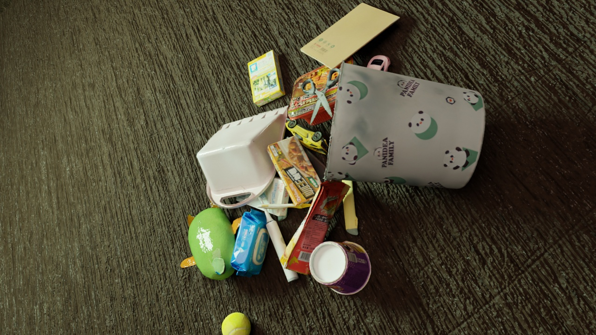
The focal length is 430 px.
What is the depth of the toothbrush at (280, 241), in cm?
98.1
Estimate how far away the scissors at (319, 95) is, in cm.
92.3
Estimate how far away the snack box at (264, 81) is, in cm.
117.7
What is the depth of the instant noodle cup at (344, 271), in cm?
87.2
